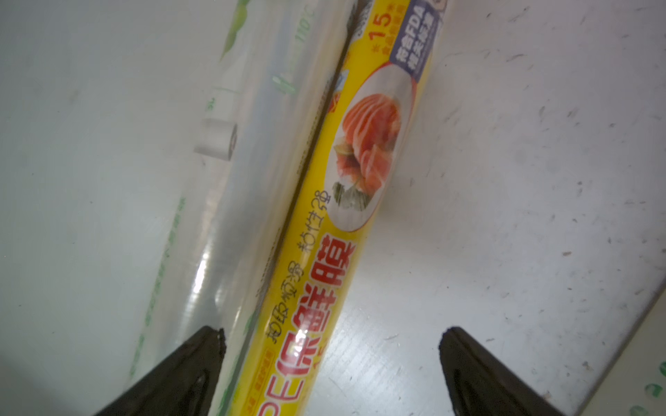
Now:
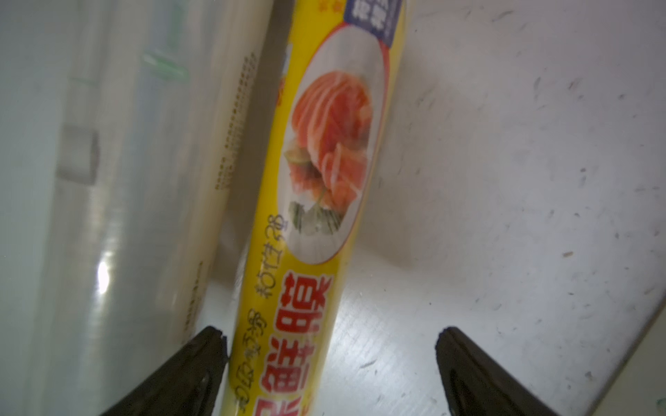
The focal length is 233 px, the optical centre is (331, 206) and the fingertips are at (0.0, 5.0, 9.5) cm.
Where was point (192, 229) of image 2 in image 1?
[279, 200]
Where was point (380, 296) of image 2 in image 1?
[404, 278]
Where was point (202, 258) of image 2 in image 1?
[280, 225]
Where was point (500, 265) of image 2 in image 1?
[508, 258]
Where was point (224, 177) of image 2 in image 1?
[302, 165]
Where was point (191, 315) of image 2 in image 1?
[266, 269]
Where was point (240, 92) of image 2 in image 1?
[320, 104]
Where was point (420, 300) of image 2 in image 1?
[439, 284]
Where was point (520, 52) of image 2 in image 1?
[528, 86]
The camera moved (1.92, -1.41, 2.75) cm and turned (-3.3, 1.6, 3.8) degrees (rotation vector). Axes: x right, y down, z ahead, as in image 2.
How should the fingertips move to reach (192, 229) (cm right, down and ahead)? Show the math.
In image 1: (279, 200)
Lens distortion: small
With the camera's turn undone = (279, 200) rotated by (3.3, -1.6, -3.8) degrees = (271, 190)
Shift in x = 271 - 192 = 79 px
Pixels from centre = 271 - 331 = -60 px
Depth = (focal length * move right - pixels from centre * move ahead) / shift = (233 * 1.92 - (-60) * 2.75) / 79 = (447.36 - (-165)) / 79 = 612.36 / 79 = 7.8 cm
Right of the camera = (x - centre x) * depth / focal length = (192 - 331) * 7.8 / 233 = -4.7 cm
Down from the camera = (y - centre y) * depth / focal length = (229 - 206) * 7.8 / 233 = 0.8 cm
Offset = (right, down, depth) - fingertips = (-4.7, 0.8, 7.8) - (0.0, 5.0, 9.5) = (-4.7, -4.2, -1.7) cm
Would the fingertips close on that exact spot? no
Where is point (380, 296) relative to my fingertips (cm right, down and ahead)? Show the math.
In image 1: (404, 278)
Lens distortion: small
With the camera's turn undone = (404, 278) rotated by (3.3, -1.6, -3.8) degrees = (400, 258)
Shift in y = 258 - 296 = -38 px
Pixels from centre = 258 - 206 = 52 px
Depth = (focal length * move down - pixels from centre * move ahead) / shift = (233 * (-1.41) - 52 * 2.75) / (-38) = (-328.53 - 143) / (-38) = -471.53 / (-38) = 12.4 cm
Right of the camera ~ 2.6 cm
Down from the camera ~ 4.5 cm
Offset = (right, down, depth) - fingertips = (2.6, 4.5, 12.4) - (0.0, 5.0, 9.5) = (2.6, -0.5, 2.9) cm
Would the fingertips close on that exact spot? no
